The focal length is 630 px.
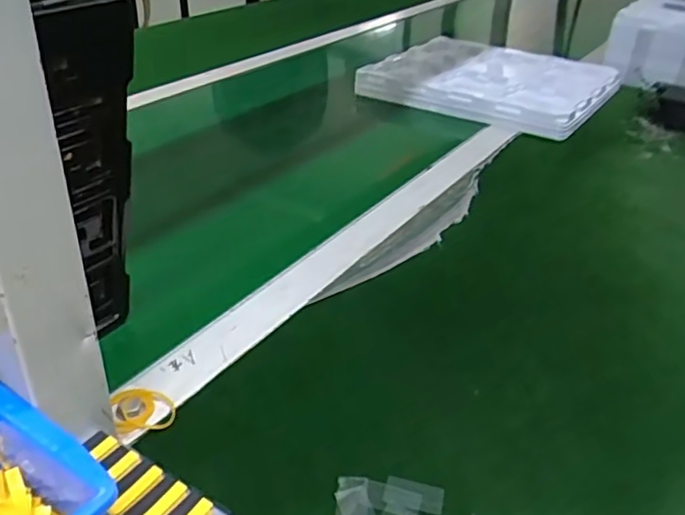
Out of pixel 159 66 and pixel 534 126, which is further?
pixel 159 66

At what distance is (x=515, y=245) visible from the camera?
567 mm

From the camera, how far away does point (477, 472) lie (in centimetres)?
36.6

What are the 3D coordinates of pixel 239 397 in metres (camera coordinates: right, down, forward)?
(-0.067, 0.091, 0.410)

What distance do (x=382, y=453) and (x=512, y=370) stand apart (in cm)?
11.9

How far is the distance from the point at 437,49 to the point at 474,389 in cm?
74.1

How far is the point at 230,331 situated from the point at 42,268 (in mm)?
194

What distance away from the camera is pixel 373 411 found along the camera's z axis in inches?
15.91

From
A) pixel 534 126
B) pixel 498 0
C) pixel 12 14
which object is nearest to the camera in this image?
pixel 12 14

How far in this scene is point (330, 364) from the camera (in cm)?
44.0

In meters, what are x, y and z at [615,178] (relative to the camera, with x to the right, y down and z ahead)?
(0.288, -0.084, 0.669)

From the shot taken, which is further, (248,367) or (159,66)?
(159,66)

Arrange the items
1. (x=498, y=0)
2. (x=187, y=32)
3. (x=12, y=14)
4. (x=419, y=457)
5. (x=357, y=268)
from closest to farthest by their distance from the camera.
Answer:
(x=12, y=14), (x=419, y=457), (x=357, y=268), (x=187, y=32), (x=498, y=0)

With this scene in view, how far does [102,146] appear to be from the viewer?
1.224 ft

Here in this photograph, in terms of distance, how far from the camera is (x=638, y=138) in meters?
0.78

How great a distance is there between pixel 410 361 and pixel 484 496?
0.11m

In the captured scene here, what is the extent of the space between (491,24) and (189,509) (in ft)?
5.47

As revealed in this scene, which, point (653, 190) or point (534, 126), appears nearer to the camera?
point (653, 190)

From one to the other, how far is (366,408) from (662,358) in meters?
0.22

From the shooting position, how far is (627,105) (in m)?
0.85

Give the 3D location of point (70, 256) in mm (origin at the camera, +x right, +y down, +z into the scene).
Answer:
(-127, 0, 295)

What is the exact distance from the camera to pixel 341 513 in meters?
0.34

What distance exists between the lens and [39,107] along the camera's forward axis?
0.846 feet
